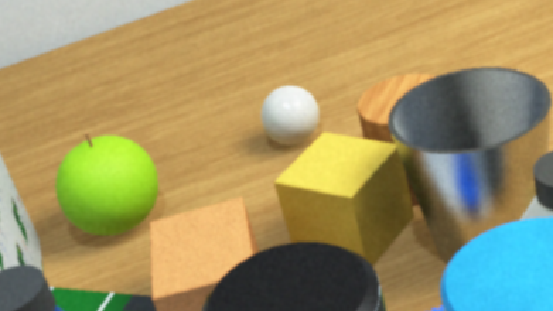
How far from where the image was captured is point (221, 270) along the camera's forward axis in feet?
1.832

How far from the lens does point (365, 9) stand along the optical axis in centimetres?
88.2

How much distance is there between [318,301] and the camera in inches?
16.23

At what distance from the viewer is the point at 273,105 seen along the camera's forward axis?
70.9cm

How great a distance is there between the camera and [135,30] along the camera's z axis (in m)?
0.964

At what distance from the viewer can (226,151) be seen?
2.441 ft

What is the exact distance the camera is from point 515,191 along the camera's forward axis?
53.5 centimetres
